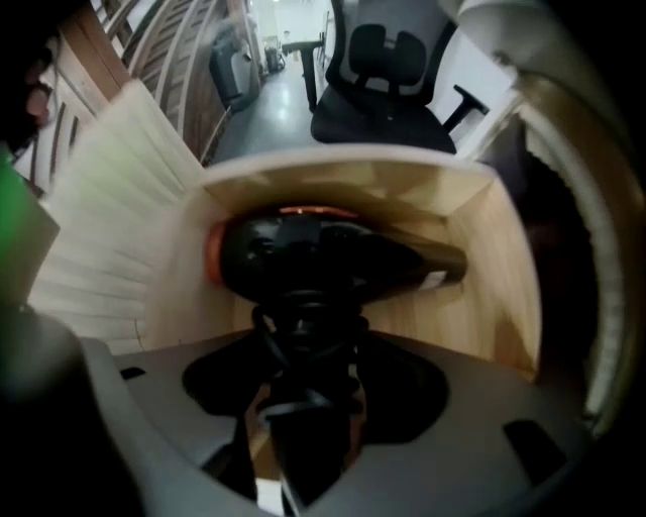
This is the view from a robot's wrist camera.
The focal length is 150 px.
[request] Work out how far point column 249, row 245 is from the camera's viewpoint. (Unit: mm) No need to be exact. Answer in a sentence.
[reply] The z-distance from the camera to point column 249, row 245 is 103 mm.
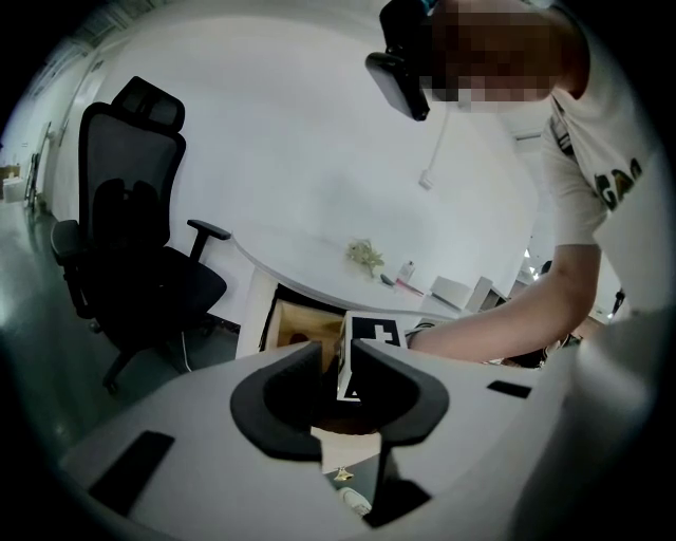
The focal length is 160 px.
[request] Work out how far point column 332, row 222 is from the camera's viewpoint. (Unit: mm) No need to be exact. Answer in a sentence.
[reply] The z-distance from the camera to point column 332, row 222 is 748 mm.
